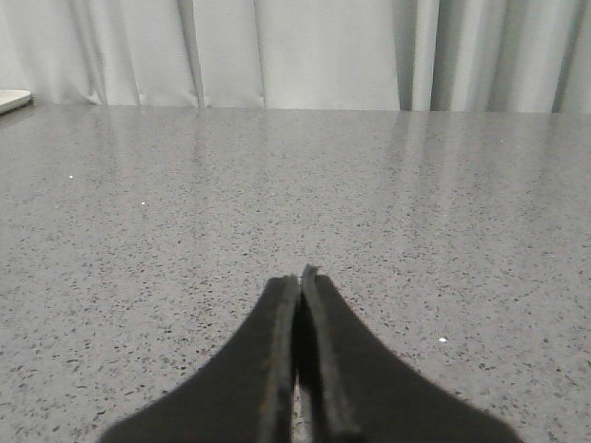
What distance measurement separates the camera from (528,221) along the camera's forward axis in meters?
0.35

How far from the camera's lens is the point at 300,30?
635mm

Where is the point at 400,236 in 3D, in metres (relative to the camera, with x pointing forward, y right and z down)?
(0.329, 0.074, 0.010)

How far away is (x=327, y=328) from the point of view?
91 millimetres

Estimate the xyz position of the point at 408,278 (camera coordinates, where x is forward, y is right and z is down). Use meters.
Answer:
(0.281, 0.068, 0.034)

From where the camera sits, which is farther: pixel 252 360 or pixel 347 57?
pixel 347 57

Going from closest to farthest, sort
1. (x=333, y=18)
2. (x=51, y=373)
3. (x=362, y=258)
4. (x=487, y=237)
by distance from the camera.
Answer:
(x=51, y=373), (x=362, y=258), (x=487, y=237), (x=333, y=18)

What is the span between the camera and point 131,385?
20.7 centimetres

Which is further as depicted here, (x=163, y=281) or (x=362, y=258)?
(x=362, y=258)

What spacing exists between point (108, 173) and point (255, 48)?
30.4 centimetres

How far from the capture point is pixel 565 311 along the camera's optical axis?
254 millimetres

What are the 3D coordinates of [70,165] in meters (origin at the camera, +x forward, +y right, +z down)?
(0.454, -0.217, -0.054)

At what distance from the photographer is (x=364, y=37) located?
0.62m

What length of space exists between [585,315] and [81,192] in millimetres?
370

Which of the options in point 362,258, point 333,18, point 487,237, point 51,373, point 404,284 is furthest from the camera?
point 333,18

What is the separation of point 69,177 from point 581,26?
691 mm

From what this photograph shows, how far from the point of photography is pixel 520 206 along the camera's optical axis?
1.226ft

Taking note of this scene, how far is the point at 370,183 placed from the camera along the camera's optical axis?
0.41 metres

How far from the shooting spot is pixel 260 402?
0.07 metres

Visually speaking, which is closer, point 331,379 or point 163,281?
point 331,379

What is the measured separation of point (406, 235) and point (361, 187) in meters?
0.09

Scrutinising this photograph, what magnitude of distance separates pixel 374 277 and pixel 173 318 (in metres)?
0.12

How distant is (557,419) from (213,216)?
0.813 feet
